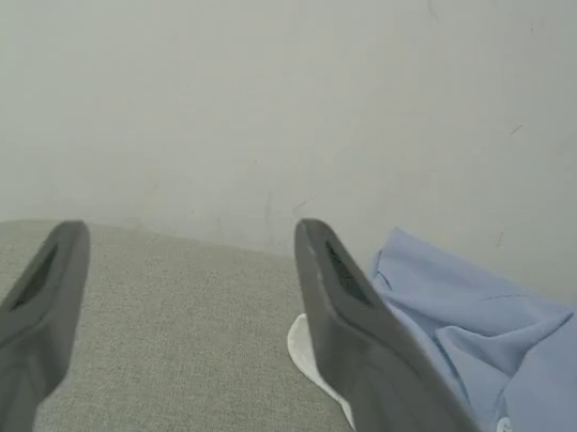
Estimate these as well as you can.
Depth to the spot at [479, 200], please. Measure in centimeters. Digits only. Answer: 62.0
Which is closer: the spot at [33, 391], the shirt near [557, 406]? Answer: spot at [33, 391]
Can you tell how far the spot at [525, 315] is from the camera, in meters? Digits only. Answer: 0.352
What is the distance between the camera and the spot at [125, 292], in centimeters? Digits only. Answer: 39.3
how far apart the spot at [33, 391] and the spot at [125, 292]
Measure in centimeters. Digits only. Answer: 32.9
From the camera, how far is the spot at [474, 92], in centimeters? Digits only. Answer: 55.8
